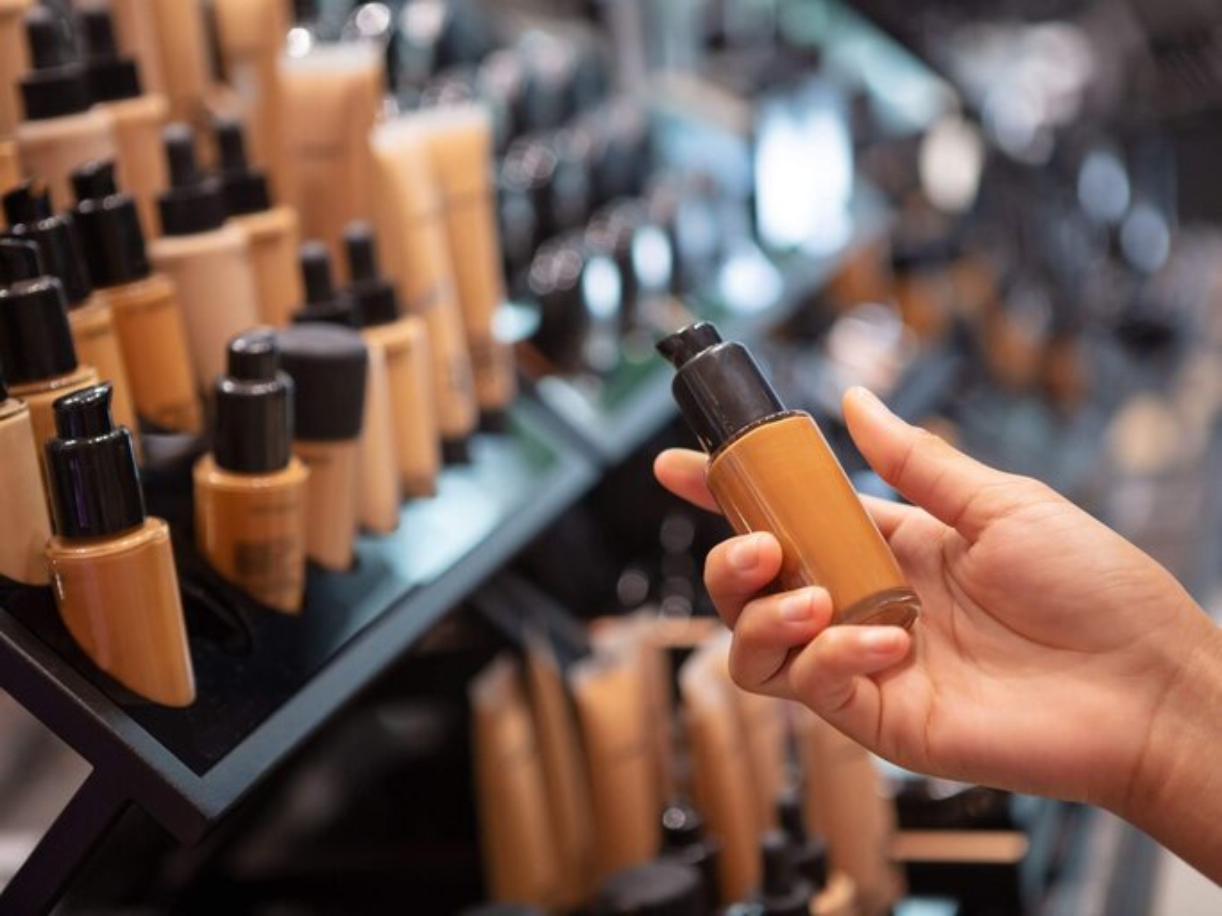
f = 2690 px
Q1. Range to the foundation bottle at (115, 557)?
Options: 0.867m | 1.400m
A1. 0.867m

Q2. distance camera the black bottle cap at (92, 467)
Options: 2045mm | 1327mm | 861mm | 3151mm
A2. 861mm

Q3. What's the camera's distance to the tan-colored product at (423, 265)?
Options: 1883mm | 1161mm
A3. 1161mm

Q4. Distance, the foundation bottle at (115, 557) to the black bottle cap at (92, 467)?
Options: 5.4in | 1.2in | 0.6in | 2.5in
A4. 1.2in

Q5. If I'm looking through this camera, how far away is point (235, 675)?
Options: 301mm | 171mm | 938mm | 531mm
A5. 938mm

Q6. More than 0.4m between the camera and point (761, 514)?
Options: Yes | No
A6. Yes

